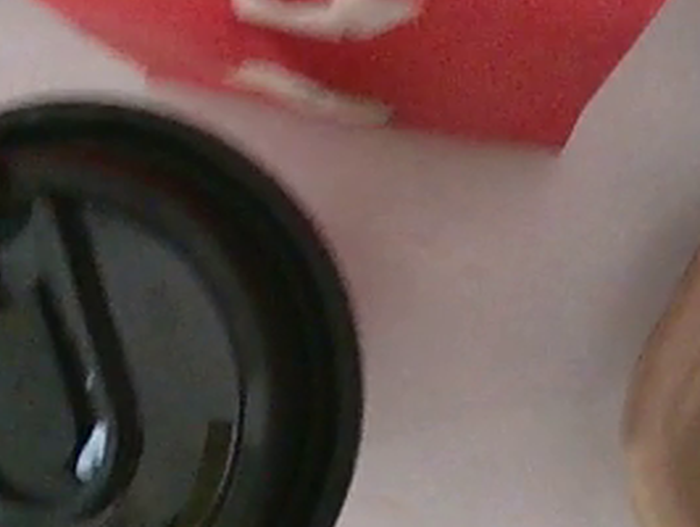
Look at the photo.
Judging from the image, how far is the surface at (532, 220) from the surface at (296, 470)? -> The distance is about 12.9 cm.
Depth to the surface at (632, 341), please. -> Approximately 24.9 cm.
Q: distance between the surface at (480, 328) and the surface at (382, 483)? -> Around 4.5 cm.
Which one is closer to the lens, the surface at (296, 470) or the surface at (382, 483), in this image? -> It looks like the surface at (296, 470) is nearer.
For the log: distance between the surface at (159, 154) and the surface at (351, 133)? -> I'd say 12.1 cm.
